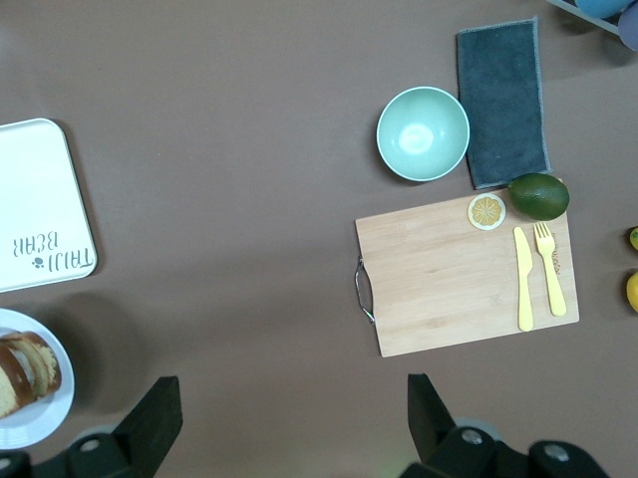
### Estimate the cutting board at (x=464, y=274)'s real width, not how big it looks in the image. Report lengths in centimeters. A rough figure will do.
That'd be about 32 centimeters.

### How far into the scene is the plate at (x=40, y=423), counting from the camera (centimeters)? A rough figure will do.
Estimated at 59 centimeters.

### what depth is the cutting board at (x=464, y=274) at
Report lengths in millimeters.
About 620 millimeters.

